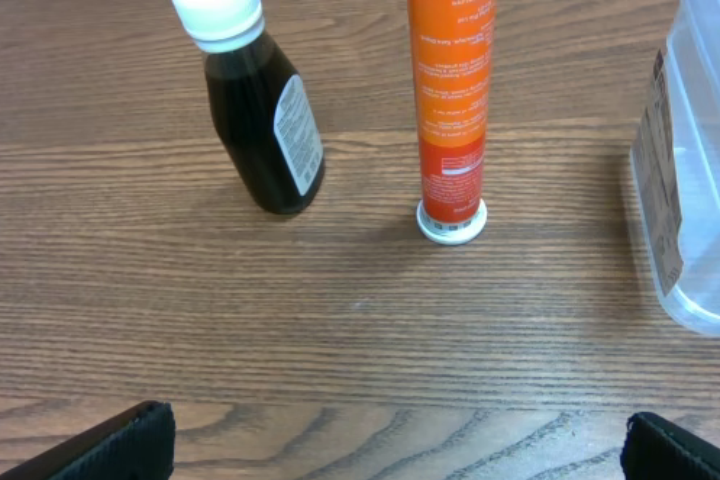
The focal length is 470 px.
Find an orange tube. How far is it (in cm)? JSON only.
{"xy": [451, 23], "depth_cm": 13.7}
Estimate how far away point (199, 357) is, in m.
0.21
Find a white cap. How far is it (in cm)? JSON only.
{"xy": [223, 23], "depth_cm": 16.8}
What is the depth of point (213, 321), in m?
0.22
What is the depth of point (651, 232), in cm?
21.3
